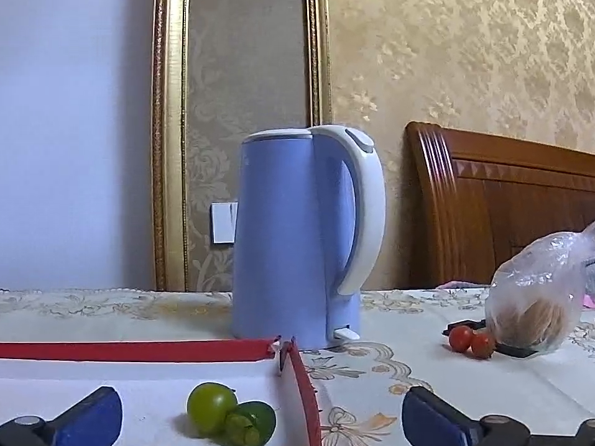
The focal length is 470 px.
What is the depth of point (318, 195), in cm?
47.1
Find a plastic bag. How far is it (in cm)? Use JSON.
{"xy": [539, 289], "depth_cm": 39.9}
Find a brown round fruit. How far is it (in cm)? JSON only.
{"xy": [459, 339], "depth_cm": 45.9}
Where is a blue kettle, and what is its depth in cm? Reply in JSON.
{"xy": [311, 199], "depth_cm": 47.0}
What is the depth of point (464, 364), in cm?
42.3
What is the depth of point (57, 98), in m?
0.991
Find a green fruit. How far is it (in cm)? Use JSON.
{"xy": [211, 400], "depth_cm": 30.3}
